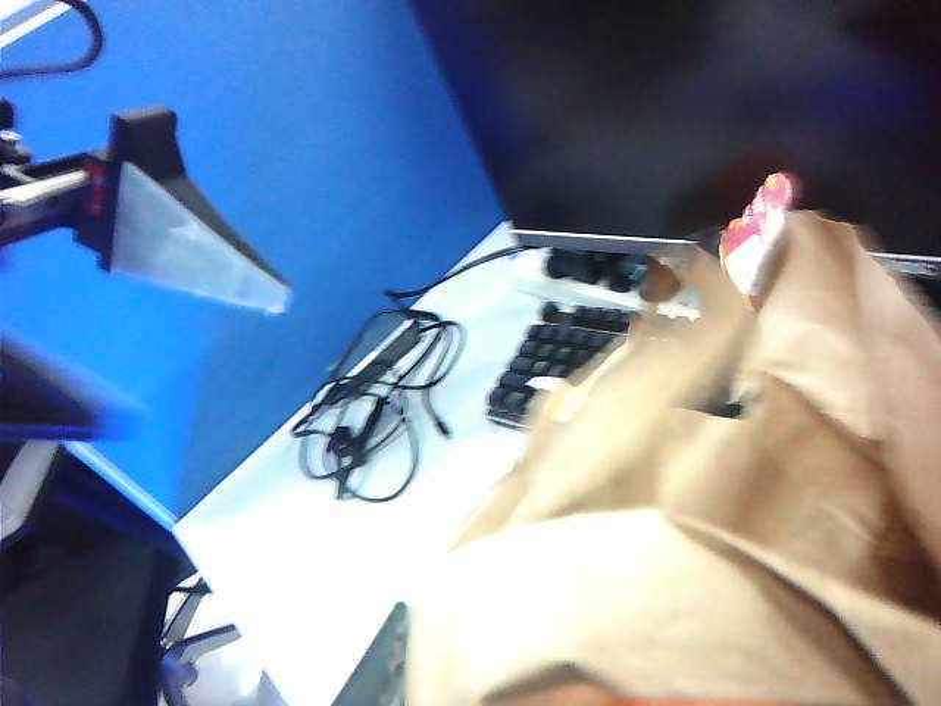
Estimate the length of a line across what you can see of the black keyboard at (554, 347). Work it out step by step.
Actual size: about 14.3 cm
Edge pixels: (486, 410), (598, 308)
Size in pixels = sqrt((598 - 486)^2 + (410 - 308)^2) = 151 px
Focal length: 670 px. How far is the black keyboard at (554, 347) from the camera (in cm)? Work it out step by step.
Distance = focal length * actual size / size in pixels = 670 * 14.3 / 151 = 63.5 cm
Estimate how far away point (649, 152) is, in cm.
44.3
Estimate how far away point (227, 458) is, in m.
0.746
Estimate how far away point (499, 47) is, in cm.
45.4
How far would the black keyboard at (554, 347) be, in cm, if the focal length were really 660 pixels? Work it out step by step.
Distance = focal length * actual size / size in pixels = 660 * 14.3 / 151 = 62.5 cm
